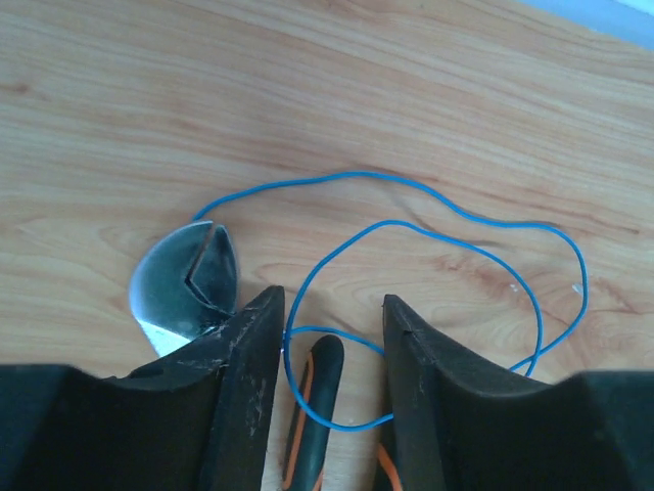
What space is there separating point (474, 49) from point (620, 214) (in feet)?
0.39

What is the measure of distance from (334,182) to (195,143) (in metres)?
0.06

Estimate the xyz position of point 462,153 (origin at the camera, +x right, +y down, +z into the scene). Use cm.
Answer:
(6.2, -4.5, 19.0)

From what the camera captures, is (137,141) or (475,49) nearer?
(137,141)

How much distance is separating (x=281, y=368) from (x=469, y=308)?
0.315 feet

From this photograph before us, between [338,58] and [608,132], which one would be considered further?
[608,132]

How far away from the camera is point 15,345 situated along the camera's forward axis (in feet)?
0.51

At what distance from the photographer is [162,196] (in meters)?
0.16

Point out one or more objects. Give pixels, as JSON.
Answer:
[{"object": "blue wire", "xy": [437, 235]}]

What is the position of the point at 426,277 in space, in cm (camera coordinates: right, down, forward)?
(4.5, 1.4, 19.1)

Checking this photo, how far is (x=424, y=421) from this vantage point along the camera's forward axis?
0.235 feet

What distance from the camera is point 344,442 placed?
188mm

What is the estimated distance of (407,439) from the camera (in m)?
0.09

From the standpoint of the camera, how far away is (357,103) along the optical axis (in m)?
0.18

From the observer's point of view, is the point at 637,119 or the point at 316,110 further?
the point at 637,119

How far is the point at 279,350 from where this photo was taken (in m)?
0.13

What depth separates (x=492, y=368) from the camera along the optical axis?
79 millimetres

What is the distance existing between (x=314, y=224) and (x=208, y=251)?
0.155 feet
